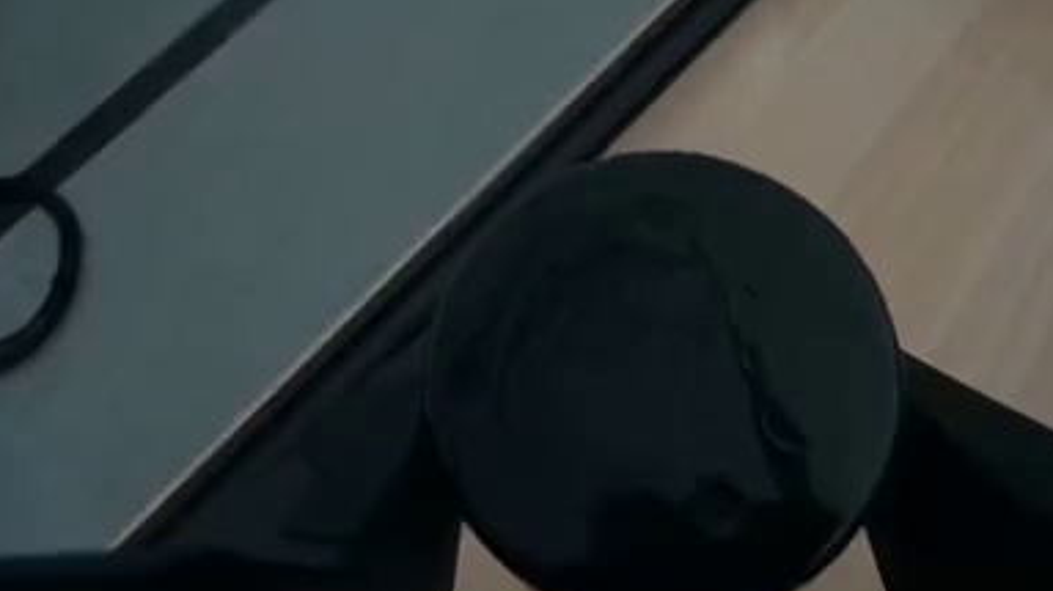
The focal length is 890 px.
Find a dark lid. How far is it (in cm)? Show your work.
Position in the image: (661, 366)
Opposite edges: (448, 465), (883, 310)
Apparent size = sqrt((883 - 448)^2 + (465 - 310)^2) = 462 px
True size ≈ 4.1 cm
Distance from the camera = focal length * true size / apparent size = 890 * 4.1 / 462 = 7.9 cm
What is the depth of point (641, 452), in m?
0.076
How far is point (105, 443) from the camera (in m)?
1.169
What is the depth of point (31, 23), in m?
1.488
